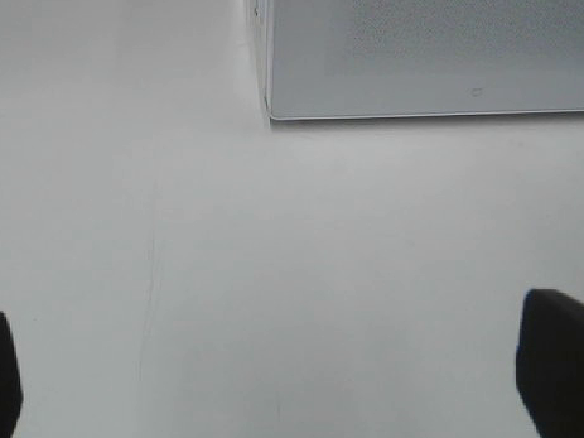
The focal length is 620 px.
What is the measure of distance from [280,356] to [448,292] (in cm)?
12.9

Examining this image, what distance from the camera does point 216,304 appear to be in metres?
0.43

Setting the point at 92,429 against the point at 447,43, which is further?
the point at 447,43

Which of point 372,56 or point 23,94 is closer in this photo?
point 372,56

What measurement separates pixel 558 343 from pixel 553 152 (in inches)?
18.55

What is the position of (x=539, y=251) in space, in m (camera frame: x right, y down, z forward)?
(0.183, 0.024, 0.472)

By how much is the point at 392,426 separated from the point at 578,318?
29.8 centimetres

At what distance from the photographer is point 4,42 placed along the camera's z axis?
0.61 m

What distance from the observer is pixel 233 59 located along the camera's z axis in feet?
1.99

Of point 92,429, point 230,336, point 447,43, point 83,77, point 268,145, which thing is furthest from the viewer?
point 83,77

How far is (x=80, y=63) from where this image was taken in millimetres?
595

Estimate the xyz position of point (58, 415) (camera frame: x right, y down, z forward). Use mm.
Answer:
(-141, 118, 379)

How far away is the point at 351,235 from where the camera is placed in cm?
47.4

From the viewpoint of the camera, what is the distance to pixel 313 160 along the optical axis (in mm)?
522

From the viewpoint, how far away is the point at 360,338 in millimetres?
420

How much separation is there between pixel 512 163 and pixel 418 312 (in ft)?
0.57

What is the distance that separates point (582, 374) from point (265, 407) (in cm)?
30.5

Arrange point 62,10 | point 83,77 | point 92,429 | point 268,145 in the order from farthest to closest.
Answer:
1. point 62,10
2. point 83,77
3. point 268,145
4. point 92,429

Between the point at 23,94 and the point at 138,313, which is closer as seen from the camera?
the point at 138,313

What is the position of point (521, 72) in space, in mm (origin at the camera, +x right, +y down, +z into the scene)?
(187, -120, 514)

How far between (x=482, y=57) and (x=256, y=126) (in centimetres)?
19.5

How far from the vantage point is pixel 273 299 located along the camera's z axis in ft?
1.43

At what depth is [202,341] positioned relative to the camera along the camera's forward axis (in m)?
0.41
